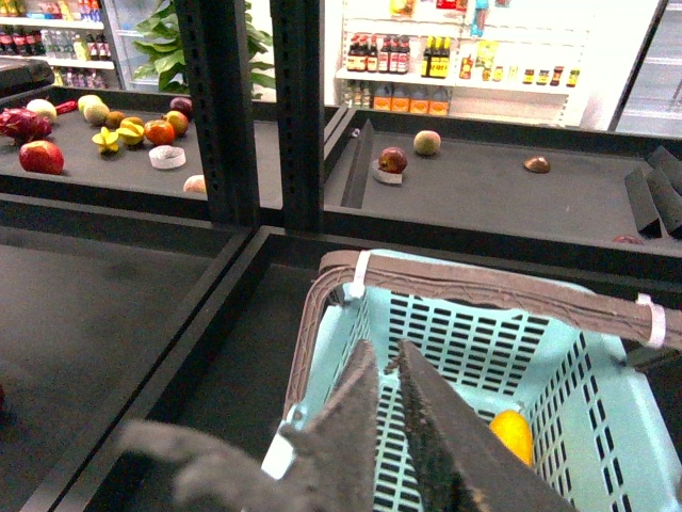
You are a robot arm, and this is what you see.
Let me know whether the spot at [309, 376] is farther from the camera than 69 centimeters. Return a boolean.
false
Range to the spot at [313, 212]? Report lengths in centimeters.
79.2 centimeters
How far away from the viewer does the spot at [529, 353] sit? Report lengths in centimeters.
51.4 centimeters
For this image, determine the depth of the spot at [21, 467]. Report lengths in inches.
18.6 inches
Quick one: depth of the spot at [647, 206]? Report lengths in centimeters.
102.6 centimeters
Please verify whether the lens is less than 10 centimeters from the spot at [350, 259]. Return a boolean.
false
